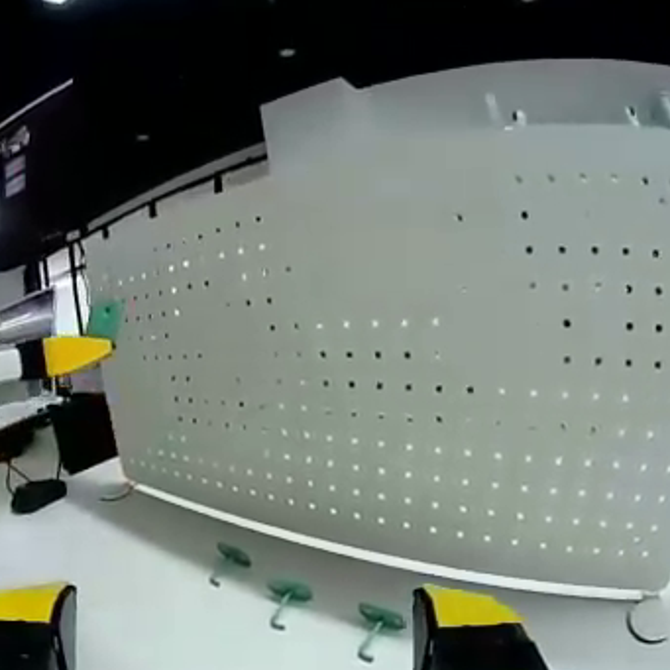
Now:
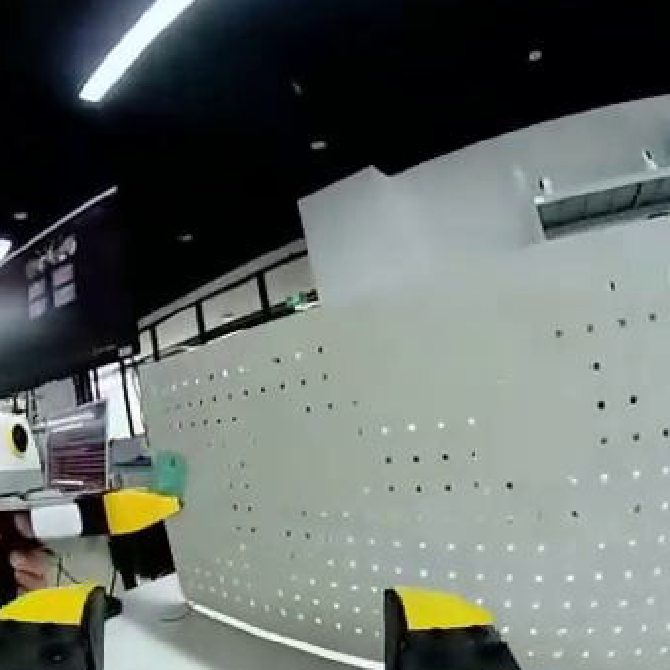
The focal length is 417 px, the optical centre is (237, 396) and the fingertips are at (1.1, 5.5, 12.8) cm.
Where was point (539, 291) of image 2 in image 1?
[490, 179]
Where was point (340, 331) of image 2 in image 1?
[284, 203]
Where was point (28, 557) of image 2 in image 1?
out of view
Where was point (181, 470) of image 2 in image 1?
[115, 315]
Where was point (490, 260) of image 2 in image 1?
[444, 146]
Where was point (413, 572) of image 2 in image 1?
[345, 466]
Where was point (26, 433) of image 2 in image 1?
out of view
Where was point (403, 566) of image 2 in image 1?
[335, 460]
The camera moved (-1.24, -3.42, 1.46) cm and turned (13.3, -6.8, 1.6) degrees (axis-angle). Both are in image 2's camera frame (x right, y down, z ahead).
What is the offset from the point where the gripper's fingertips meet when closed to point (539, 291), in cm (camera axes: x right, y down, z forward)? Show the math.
Match in image 1: (490, 179)
Lens distortion: too large to triangulate
Depth: about 22.7 cm
Right of the camera: about 21.0 cm
Down from the camera: about -7.3 cm
Offset = (right, down, depth) - fingertips = (21.0, -7.3, 22.7) - (1.1, 5.5, 12.8) = (19.9, -12.8, 9.9) cm
Would closing now pinch that exact spot? no
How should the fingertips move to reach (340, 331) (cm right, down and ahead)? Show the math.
Match in image 1: (284, 203)
Lens distortion: too large to triangulate
Depth: about 35.2 cm
Right of the camera: about 9.0 cm
Down from the camera: about -5.7 cm
Offset = (right, down, depth) - fingertips = (9.0, -5.7, 35.2) - (1.1, 5.5, 12.8) = (7.9, -11.2, 22.4) cm
Would closing now pinch that exact spot? no
